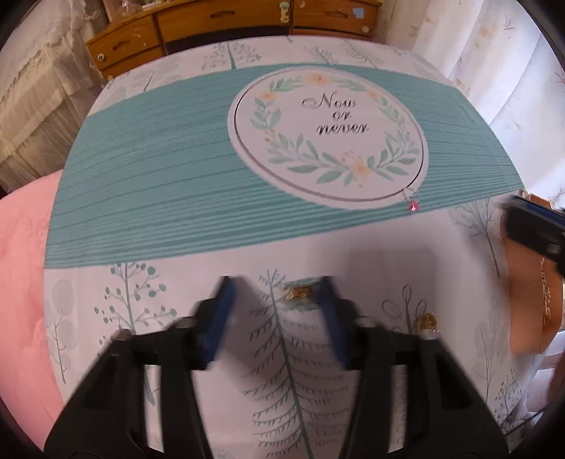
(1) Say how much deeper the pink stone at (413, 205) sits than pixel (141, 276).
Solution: 0.9 inches
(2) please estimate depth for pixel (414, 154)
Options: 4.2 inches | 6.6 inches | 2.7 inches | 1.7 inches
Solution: 6.6 inches
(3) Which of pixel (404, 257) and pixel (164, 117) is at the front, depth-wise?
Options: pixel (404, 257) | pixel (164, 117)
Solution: pixel (404, 257)
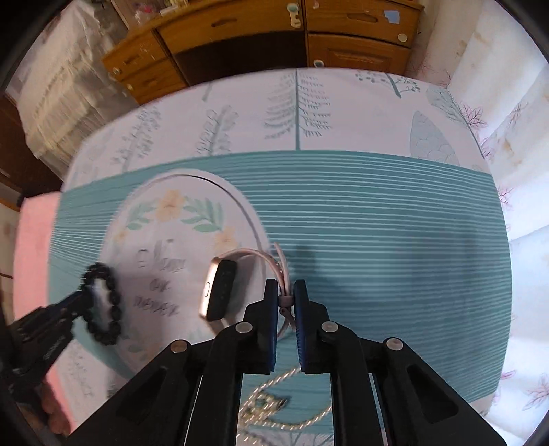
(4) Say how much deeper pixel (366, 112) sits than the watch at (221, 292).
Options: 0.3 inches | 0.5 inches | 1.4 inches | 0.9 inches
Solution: 1.4 inches
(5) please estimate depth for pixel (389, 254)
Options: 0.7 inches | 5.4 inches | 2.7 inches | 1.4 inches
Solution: 5.4 inches
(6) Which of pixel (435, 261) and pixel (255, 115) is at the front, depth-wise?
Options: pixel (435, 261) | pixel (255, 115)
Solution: pixel (435, 261)
